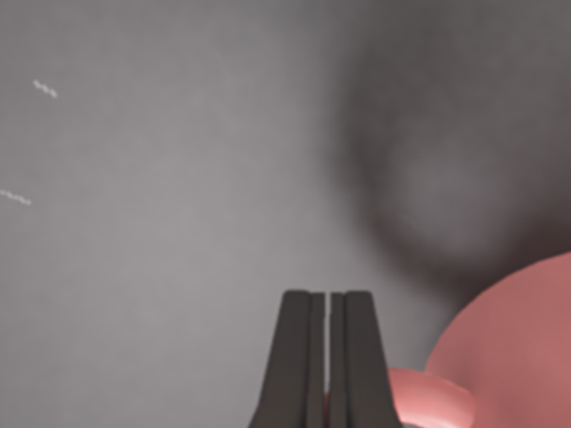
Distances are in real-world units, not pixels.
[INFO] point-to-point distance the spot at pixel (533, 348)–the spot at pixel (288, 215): 2.2 in
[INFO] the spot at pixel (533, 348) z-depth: 5.5 in
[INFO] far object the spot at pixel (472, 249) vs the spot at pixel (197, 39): the spot at pixel (472, 249)
